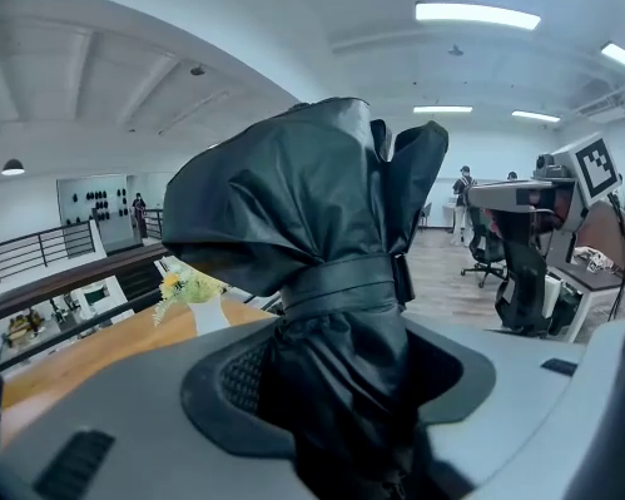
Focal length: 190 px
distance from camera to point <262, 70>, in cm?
108.4 cm
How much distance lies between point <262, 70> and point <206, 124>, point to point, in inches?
195.0 in
